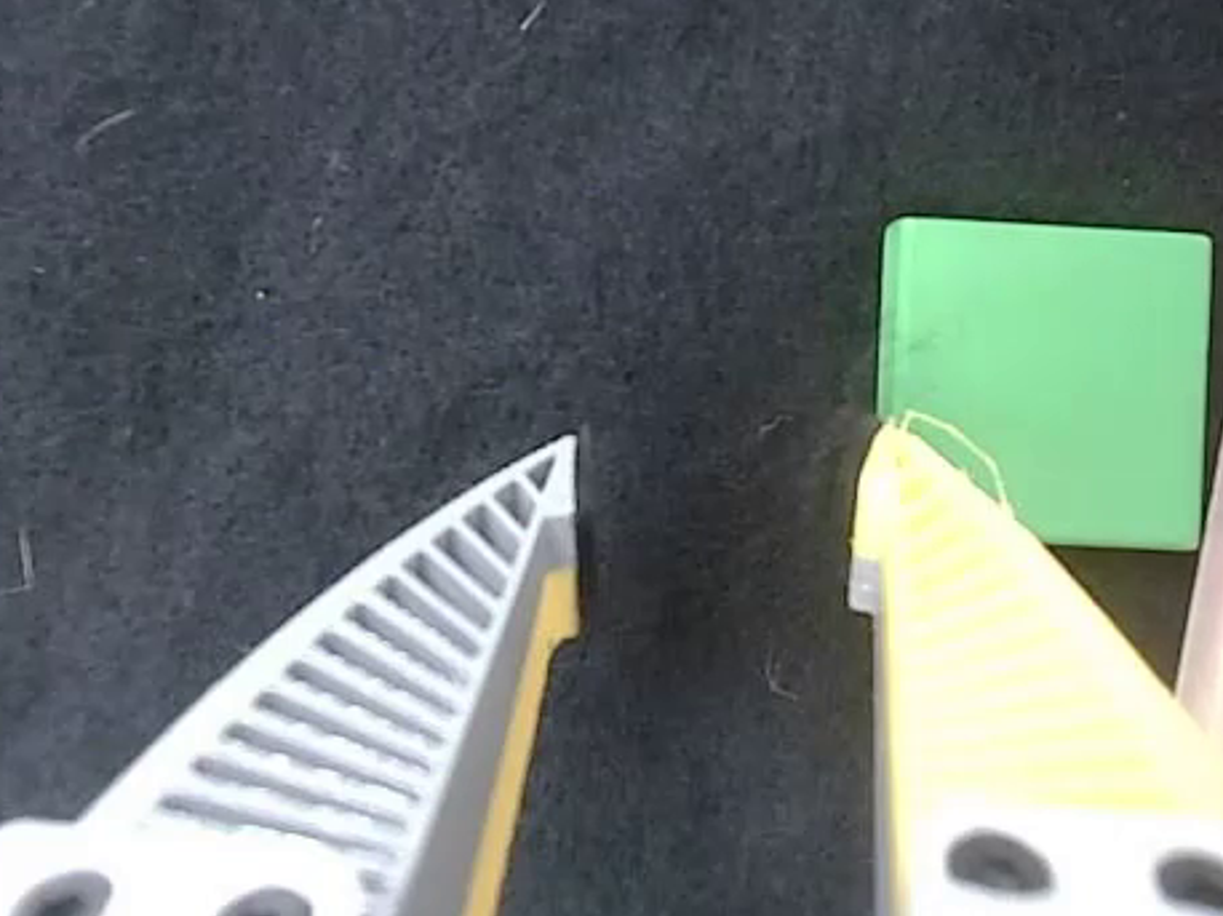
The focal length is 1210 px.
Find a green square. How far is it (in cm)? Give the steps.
Position in the image: (1048, 372)
Edges: (878, 376), (1209, 390)
Apparent span = sqrt((1209 - 878)**2 + (390 - 376)**2) = 331 px
Physical span ~ 3.5 cm
Distance from the camera = focal length * physical span / apparent span = 1210 * 3.5 / 331 = 12.8 cm
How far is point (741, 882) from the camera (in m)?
0.136
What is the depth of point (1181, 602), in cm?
13.8
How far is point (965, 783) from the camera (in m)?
0.083
